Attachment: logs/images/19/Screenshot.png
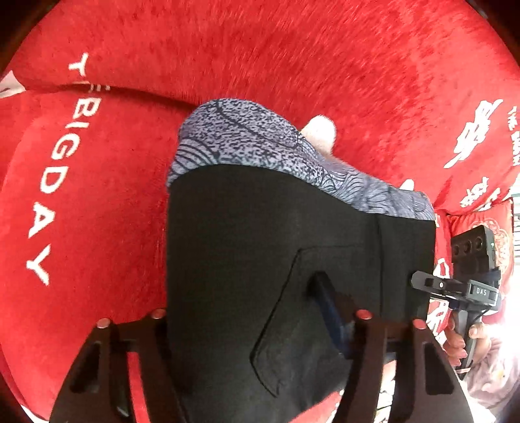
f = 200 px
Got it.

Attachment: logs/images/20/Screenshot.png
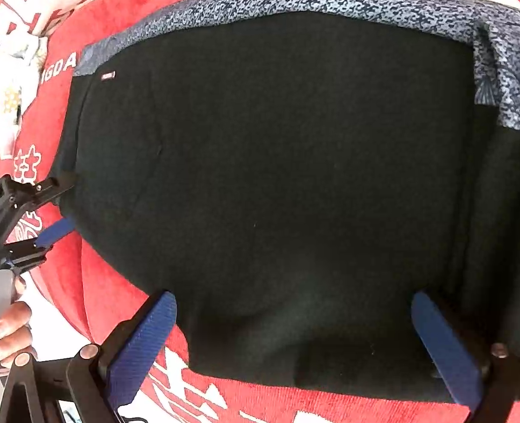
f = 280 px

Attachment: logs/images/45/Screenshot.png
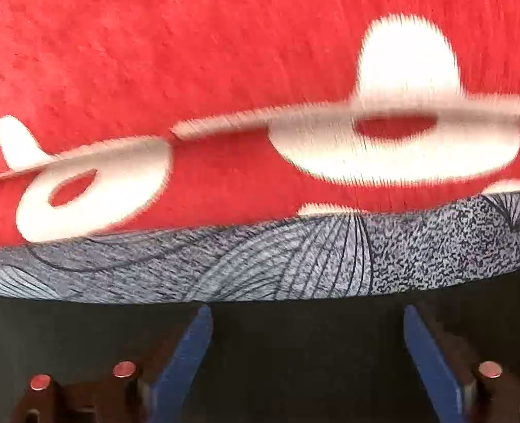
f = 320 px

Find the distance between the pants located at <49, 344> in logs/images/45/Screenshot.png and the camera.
6.0 inches
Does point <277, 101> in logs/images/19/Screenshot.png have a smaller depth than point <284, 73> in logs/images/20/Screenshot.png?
nope
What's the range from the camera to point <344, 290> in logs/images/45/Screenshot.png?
5.2 inches
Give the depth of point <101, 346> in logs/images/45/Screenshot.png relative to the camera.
5.7 inches
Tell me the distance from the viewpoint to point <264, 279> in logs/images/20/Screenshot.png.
5.0 inches
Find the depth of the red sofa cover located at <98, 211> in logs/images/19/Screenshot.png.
5.0 inches
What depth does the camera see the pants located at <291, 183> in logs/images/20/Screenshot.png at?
4.6 inches
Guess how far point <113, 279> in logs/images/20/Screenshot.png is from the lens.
8.7 inches
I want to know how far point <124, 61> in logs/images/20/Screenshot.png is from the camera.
6.9 inches
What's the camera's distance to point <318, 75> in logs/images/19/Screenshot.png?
5.4 inches
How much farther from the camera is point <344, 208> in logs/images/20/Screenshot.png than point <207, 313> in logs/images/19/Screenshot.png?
1.2 inches
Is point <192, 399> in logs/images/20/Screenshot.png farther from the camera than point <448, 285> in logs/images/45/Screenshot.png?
yep
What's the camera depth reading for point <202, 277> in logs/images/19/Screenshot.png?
3.1 inches
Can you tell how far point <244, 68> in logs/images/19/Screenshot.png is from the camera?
5.1 inches
